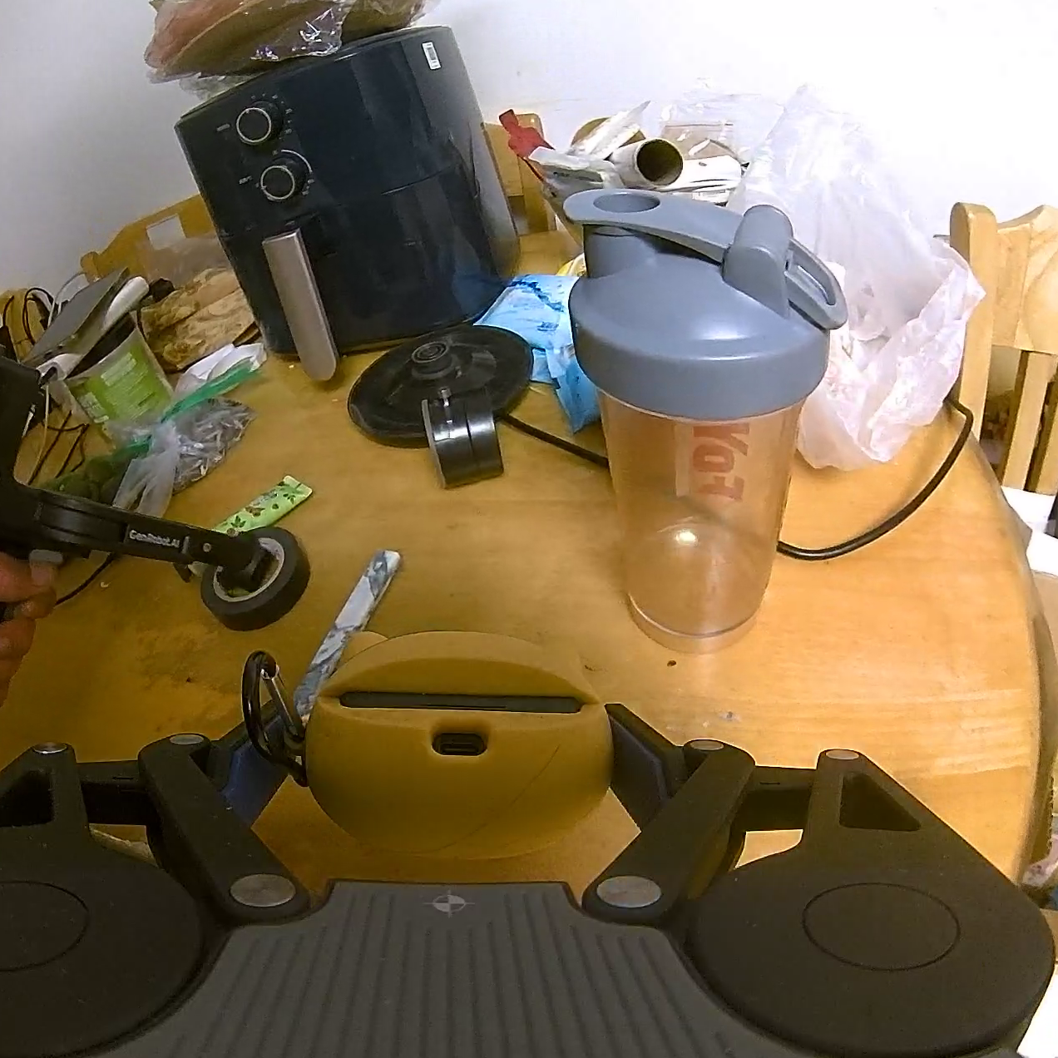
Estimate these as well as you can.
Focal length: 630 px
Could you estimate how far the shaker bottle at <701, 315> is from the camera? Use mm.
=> 159
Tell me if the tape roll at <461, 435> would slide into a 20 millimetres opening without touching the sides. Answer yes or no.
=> no
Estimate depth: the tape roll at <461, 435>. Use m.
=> 0.368
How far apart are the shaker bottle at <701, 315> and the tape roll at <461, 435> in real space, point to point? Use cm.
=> 21.9
